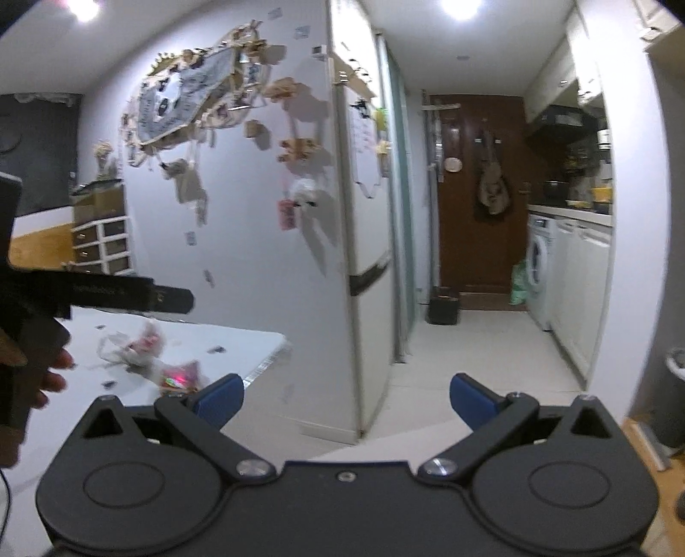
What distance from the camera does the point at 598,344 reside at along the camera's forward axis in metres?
1.128

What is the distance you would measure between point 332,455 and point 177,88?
168.3 cm

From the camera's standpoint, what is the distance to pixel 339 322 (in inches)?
43.15

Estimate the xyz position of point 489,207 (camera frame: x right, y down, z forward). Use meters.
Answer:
(1.280, -0.833, 2.656)

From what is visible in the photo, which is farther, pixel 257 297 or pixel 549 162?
pixel 549 162

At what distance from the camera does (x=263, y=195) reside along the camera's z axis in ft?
3.397

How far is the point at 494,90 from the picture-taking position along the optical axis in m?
2.216

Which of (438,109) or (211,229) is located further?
(438,109)

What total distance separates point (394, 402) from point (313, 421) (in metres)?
0.446

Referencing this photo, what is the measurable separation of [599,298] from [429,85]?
219.7cm

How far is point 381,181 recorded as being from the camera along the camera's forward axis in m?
1.293

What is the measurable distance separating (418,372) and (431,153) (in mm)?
1854

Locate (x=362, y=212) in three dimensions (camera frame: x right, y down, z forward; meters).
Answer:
(0.040, -0.295, 1.077)

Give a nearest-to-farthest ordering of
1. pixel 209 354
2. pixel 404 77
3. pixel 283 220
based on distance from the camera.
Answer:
pixel 209 354 → pixel 283 220 → pixel 404 77

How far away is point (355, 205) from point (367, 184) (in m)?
0.158

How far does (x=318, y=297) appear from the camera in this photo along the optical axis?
1.090m

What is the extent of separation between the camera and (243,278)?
45.86 inches

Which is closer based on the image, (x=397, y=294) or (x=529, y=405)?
(x=529, y=405)

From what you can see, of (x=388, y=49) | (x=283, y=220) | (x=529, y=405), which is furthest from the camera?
(x=388, y=49)

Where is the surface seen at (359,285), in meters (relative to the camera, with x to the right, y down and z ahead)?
(0.029, -0.043, 1.092)

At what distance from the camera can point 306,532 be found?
0.040 m

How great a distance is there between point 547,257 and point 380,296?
1.415 meters

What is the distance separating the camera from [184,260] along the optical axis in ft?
4.079
